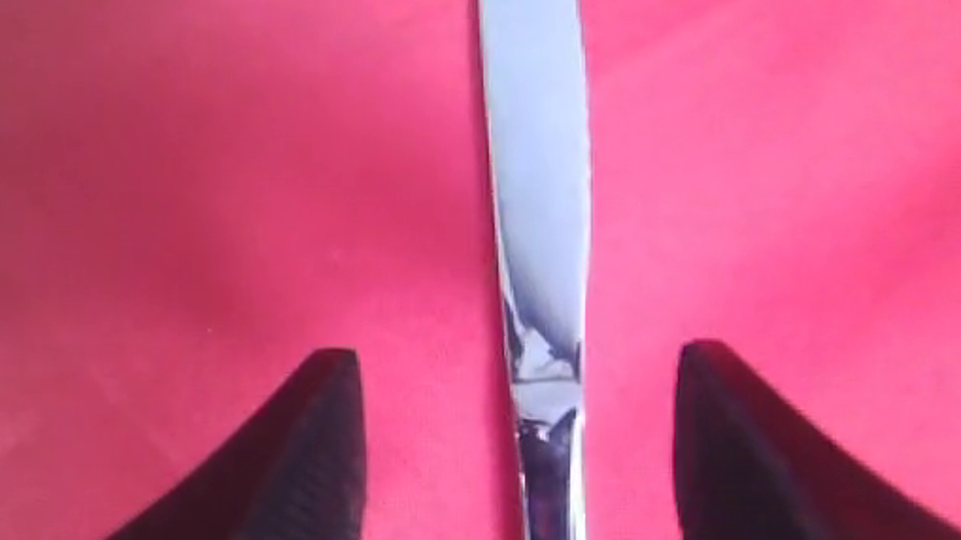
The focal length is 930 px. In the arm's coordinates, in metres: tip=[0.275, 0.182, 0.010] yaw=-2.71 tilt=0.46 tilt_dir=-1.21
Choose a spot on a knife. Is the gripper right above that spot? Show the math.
Knife: pixel (535, 116)
Where the gripper would land: (505, 386)
Error right in the picture ≈ 0.005 m
Error up in the picture ≈ 0.044 m
Picture right, in the arm's axes = (cos(yaw), sin(yaw)) = (cos(-2.71), sin(-2.71)) = (-0.908, -0.418)
Picture up, in the arm's axes = (-sin(yaw), cos(yaw)) = (0.418, -0.908)
Move = error right × picture right + error up × picture up = 0.005 × (-0.908, -0.418) + 0.044 × (0.418, -0.908) = (0.014, -0.042) m
Target = tip + move = (0.275, 0.182) + (0.014, -0.042) = (0.289, 0.140) m
Distance to move = √(0.014² + (-0.042)²) = 0.044 m
Lined up (within 0.02 m)? 0.044 ≥ 0.02, so no
